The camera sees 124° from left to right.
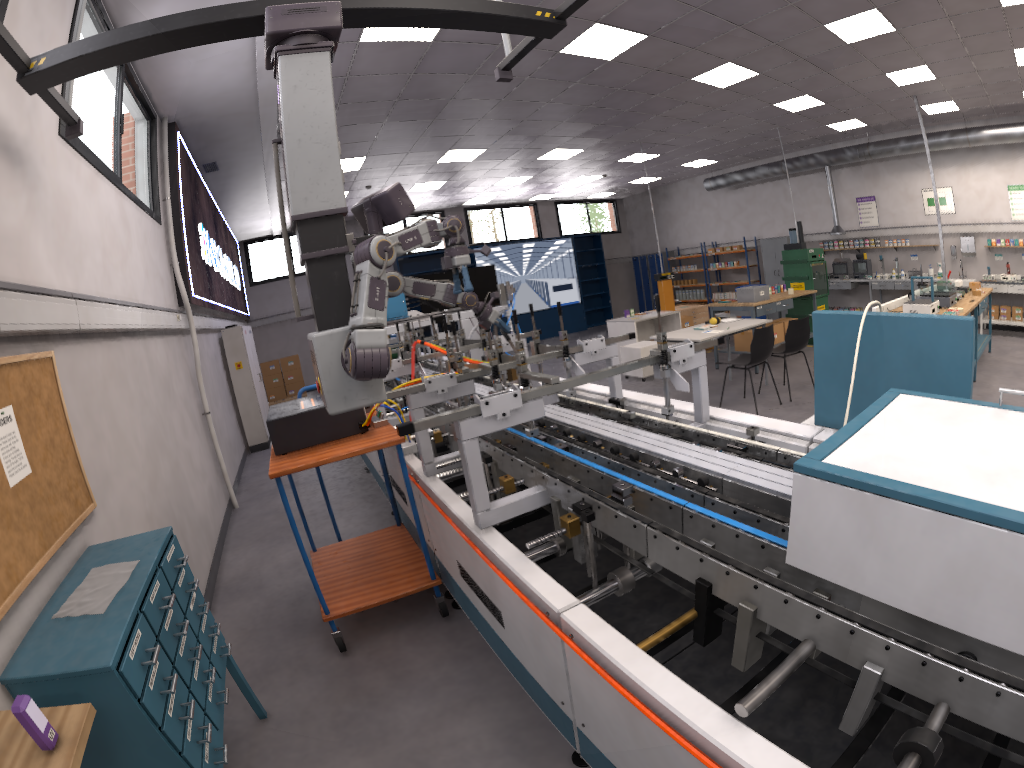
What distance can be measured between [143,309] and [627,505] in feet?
9.315

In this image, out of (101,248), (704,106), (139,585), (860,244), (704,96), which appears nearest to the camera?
(139,585)

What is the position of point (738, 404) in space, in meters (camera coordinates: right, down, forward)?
(2.276, 0.206, 4.401)

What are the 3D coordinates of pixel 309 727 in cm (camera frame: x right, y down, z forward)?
(-79.0, 133.9, 139.4)

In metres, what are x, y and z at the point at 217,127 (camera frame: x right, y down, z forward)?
(-2.862, -2.493, 3.524)

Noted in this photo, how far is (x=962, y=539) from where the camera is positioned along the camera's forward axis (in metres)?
0.453

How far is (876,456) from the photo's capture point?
2.237 feet

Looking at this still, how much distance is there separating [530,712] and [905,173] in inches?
384.14

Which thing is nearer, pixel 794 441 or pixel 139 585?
pixel 139 585

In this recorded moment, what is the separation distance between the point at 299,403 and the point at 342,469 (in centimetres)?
256.0

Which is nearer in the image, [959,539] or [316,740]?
[959,539]

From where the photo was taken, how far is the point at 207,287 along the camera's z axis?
169.72 inches

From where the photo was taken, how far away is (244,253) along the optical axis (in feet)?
29.103

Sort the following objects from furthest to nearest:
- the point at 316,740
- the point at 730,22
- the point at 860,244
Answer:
the point at 860,244, the point at 730,22, the point at 316,740

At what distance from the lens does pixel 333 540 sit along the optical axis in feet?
9.825

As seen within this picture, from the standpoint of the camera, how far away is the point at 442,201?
9.948 m

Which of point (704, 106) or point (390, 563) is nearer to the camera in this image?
point (390, 563)

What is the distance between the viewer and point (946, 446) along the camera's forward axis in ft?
2.054

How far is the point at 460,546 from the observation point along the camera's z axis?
163.0 cm

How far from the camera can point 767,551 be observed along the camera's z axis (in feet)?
2.909

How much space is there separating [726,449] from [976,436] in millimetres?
827

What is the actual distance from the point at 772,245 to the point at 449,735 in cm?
1017.8

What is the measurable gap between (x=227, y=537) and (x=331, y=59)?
135.35 inches
